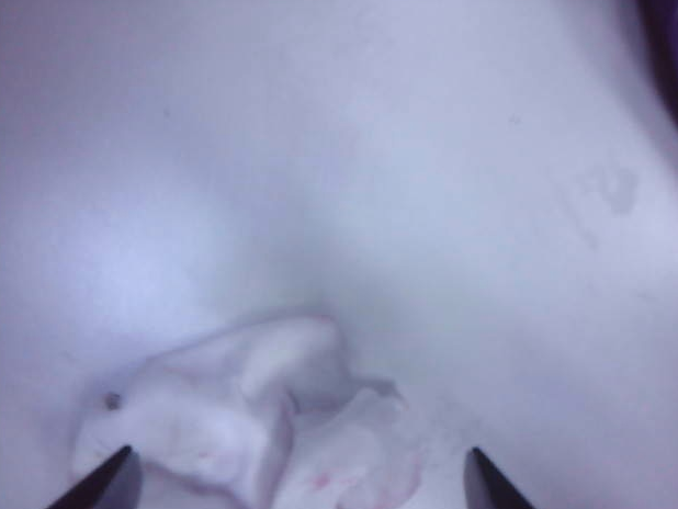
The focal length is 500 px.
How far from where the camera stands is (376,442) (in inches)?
5.85

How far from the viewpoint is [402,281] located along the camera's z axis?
6.08 inches

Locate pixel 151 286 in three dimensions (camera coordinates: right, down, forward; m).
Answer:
(-0.053, 0.009, 0.144)

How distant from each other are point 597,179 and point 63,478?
185 mm

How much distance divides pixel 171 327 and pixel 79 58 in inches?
3.19

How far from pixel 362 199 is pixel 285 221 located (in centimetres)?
2.5

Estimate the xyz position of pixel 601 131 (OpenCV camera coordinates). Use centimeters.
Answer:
(8.8, -4.1, 16.6)

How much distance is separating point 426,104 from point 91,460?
142mm

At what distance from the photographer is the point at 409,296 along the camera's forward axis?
0.155m

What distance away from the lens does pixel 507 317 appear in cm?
15.9

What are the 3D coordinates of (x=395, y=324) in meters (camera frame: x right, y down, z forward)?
(0.017, 0.022, 0.154)

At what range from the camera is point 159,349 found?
14.3 centimetres

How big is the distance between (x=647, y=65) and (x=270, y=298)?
0.150m

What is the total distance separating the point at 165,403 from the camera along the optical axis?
139mm

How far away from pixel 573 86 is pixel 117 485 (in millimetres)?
170

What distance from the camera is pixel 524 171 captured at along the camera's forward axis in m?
0.162

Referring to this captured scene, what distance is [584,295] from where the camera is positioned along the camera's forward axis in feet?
0.534

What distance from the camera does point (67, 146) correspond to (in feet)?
0.467
